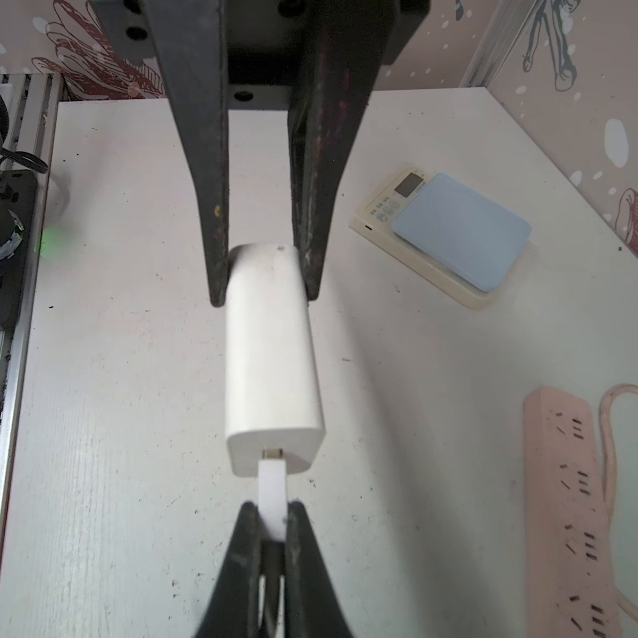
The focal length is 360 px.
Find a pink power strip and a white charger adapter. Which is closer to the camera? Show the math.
Pink power strip: pixel (568, 496), depth ≈ 27.3 cm
White charger adapter: pixel (273, 376), depth ≈ 9.3 cm
Compare the depths: 9.3 < 27.3
Closer: white charger adapter
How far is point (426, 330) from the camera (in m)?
0.370
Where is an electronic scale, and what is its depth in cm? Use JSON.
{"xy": [441, 231], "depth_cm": 39.9}
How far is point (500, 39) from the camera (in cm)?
62.2
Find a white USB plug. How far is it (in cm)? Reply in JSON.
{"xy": [273, 486], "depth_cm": 9.3}
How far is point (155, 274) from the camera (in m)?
0.375
